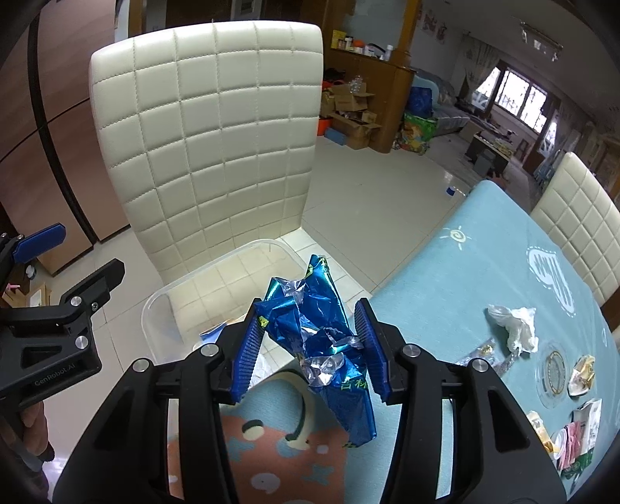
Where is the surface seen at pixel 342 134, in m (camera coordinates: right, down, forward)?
(0.304, -1.041, 1.998)

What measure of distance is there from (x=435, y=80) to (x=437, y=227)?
12.032 ft

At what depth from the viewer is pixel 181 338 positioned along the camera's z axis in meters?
0.386

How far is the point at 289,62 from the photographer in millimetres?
312

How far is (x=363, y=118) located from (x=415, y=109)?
2.348ft

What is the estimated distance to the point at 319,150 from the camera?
191.7 centimetres

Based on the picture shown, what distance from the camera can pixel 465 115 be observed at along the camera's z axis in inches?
126.97

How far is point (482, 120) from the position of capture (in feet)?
11.692

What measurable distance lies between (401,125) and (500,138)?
2.743m

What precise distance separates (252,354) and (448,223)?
0.298 meters

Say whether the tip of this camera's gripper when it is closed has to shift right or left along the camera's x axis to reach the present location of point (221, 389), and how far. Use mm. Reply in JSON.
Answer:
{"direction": "left", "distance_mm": 28}

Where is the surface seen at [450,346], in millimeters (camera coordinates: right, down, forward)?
(118, 82, 164)

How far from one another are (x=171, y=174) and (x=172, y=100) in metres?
0.121

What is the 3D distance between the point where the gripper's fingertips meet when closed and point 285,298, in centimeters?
3.0

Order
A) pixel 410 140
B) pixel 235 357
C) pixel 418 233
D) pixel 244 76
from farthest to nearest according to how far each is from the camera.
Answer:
pixel 410 140, pixel 418 233, pixel 244 76, pixel 235 357

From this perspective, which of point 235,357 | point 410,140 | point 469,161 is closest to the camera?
point 235,357

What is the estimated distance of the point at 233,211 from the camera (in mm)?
467

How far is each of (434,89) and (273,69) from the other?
260.9 cm

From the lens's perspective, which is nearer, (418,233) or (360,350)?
(360,350)

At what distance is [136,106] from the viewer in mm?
217

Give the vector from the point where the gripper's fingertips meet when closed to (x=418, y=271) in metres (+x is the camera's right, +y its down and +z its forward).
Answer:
(0.106, -0.014, 0.087)

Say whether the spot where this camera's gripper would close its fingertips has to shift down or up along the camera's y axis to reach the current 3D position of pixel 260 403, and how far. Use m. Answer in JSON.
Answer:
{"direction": "down", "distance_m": 0.064}

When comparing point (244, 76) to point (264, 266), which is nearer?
point (244, 76)

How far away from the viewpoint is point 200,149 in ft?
1.093

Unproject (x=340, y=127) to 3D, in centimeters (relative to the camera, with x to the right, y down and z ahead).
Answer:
(28.1, -111.4, 198.8)

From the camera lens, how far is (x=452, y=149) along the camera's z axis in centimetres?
264.4

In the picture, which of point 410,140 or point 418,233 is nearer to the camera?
point 418,233
